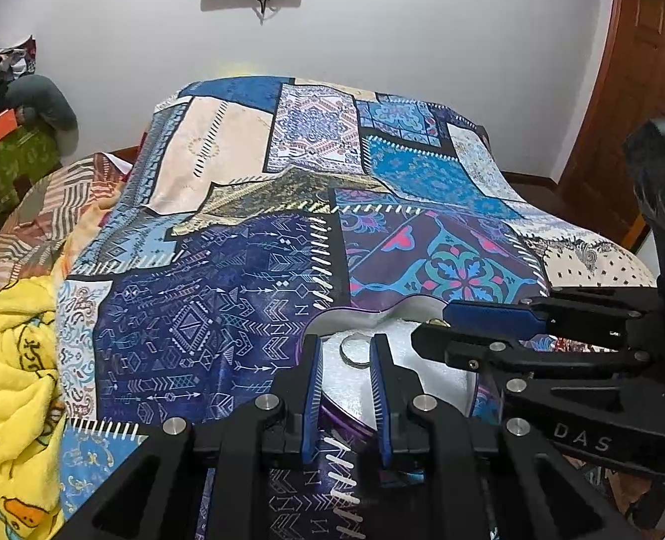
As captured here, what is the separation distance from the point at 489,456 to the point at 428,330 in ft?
0.264

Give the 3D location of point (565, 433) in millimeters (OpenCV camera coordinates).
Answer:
(67, 48, 60)

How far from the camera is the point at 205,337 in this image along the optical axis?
0.174m

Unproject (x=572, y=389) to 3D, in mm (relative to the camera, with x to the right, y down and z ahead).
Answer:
(76, 39, 70)

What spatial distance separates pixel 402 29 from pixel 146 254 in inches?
55.48

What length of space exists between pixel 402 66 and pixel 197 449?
153.6 cm

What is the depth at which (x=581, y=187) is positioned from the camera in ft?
4.922

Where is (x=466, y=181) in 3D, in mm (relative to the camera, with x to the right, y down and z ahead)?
(264, -175, 546)

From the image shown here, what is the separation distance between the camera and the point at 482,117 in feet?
4.658

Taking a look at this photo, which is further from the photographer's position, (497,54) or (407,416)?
(497,54)

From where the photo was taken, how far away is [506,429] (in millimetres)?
61

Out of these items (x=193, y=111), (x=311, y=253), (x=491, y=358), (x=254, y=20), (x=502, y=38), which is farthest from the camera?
(x=502, y=38)

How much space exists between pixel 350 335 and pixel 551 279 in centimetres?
22.2

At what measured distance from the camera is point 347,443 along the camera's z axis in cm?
14.3

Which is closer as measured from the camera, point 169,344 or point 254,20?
point 169,344

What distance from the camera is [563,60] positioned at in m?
1.124

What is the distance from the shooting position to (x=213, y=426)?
7.1cm

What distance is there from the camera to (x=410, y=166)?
543 mm

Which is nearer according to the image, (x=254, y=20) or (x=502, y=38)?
(x=254, y=20)

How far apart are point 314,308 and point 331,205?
0.118m

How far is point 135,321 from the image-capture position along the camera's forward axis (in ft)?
0.639

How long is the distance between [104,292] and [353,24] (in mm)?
1360

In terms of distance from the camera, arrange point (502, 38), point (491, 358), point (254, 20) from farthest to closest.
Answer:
point (502, 38)
point (254, 20)
point (491, 358)
